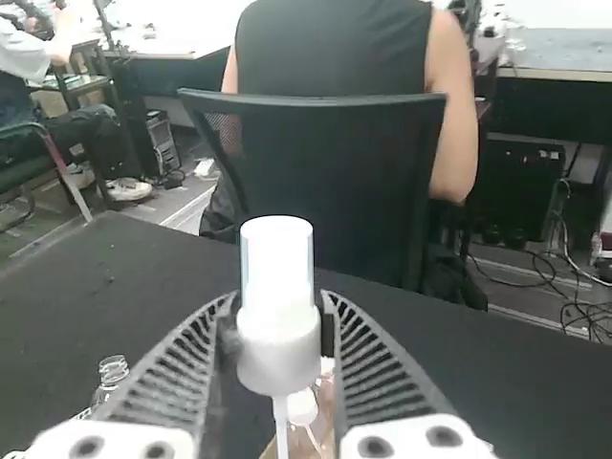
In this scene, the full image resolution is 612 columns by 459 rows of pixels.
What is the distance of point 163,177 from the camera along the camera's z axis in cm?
236.5

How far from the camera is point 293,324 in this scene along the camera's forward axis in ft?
0.38

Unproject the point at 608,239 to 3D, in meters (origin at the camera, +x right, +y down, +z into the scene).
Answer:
(1.112, 0.052, 1.563)

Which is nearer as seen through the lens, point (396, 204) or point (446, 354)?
point (446, 354)

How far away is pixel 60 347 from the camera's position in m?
0.50

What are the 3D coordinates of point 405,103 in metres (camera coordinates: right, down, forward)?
(0.146, -0.168, 0.600)

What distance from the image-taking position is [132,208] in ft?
7.20

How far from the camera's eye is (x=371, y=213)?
740 millimetres

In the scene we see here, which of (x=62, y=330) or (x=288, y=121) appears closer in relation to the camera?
(x=62, y=330)

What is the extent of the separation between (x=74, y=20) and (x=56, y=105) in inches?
15.82

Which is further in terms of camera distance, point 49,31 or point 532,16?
point 49,31

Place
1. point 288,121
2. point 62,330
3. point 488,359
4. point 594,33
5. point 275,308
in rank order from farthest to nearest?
point 594,33 → point 288,121 → point 62,330 → point 488,359 → point 275,308

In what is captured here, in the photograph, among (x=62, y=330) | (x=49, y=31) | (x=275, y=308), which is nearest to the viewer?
(x=275, y=308)

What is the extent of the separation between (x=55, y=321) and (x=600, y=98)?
171.0 centimetres

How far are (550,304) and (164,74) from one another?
199.7 centimetres

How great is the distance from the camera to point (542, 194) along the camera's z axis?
5.026ft

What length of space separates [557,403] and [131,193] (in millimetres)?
2124

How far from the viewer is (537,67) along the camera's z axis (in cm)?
130.1

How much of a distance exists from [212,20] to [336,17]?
2000mm

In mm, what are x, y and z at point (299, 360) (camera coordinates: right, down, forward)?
(0, 37, 119)

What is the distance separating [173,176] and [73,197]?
0.50 m

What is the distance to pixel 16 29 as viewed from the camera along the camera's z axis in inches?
70.39

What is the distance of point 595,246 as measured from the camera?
1568mm
